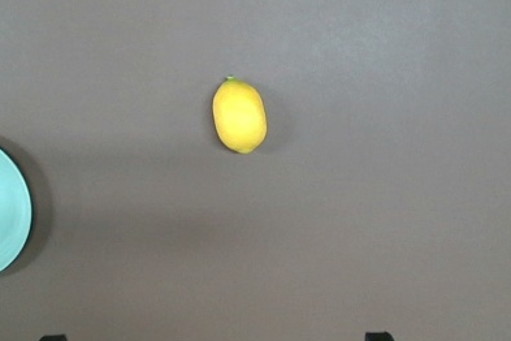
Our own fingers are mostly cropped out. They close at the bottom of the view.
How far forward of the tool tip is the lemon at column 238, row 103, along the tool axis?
42.1 cm
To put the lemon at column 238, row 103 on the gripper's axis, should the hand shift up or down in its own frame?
up
